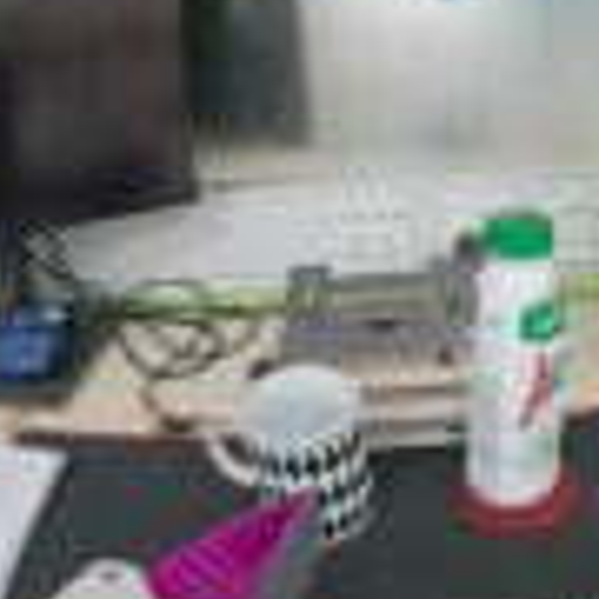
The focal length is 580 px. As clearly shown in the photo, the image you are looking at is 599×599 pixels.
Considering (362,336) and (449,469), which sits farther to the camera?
(362,336)

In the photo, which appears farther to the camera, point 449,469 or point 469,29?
point 469,29

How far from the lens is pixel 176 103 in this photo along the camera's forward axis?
0.554 metres

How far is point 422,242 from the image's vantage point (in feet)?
2.039

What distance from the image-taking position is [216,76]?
0.617 meters

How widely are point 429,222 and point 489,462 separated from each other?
314 mm

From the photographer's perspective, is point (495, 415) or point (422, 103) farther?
point (422, 103)

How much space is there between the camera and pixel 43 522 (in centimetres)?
42.0

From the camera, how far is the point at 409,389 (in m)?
0.508

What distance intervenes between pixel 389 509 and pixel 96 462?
0.264 metres

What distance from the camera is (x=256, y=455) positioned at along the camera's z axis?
1.151 feet

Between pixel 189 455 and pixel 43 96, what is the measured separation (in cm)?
37.1

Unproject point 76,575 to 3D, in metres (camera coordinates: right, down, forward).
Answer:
(-0.177, 0.199, 0.369)

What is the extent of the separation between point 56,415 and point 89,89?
0.324m

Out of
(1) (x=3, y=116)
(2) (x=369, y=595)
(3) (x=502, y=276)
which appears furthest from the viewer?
(1) (x=3, y=116)

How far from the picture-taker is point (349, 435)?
344 millimetres

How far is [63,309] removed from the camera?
64.3 centimetres

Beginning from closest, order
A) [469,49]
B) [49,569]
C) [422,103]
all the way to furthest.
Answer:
[49,569] < [469,49] < [422,103]

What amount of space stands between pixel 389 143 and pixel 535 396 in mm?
380

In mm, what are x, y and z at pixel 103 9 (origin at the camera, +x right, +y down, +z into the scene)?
(-210, -272, 497)

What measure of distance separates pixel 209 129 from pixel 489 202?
1.070 feet

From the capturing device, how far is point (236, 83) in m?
0.618

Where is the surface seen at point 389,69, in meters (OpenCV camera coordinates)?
(0.088, -0.246, 0.586)
